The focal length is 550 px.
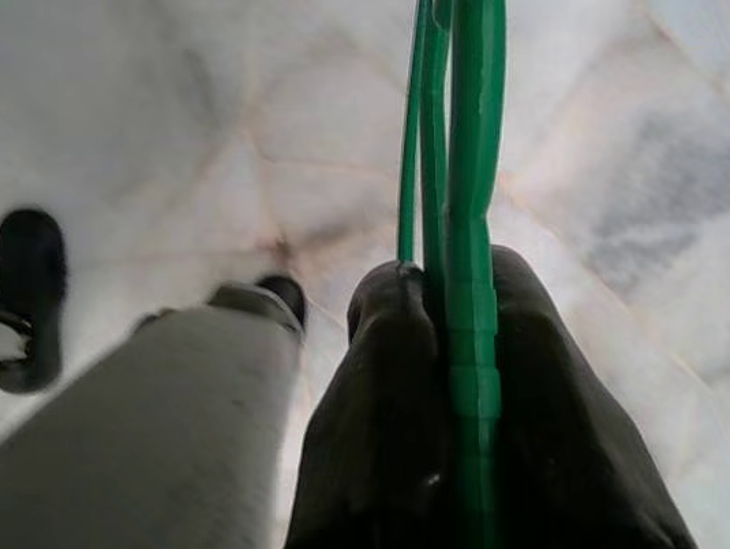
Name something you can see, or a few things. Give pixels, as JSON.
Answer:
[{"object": "thin green plastic hanger", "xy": [474, 152]}]

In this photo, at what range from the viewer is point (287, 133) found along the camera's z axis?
57.8 centimetres

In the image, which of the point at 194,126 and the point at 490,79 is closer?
the point at 490,79

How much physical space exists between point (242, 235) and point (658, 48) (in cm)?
49.3

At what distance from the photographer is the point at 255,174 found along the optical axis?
1.904ft

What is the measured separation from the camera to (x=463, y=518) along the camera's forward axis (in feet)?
0.187

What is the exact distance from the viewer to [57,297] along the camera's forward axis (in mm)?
577

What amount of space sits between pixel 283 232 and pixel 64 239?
22.7cm

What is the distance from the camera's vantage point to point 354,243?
59.5 cm

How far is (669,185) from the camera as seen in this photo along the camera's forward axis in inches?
24.40

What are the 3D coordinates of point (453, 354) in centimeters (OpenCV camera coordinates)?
(1.0, 0.9, 6.3)

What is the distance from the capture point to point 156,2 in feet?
1.823

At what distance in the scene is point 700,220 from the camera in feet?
2.065

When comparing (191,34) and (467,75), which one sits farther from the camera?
(191,34)

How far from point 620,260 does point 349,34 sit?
1.266 feet

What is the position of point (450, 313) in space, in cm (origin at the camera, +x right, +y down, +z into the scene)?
(1.0, 0.5, 6.5)

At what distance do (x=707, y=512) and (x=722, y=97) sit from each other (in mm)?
497
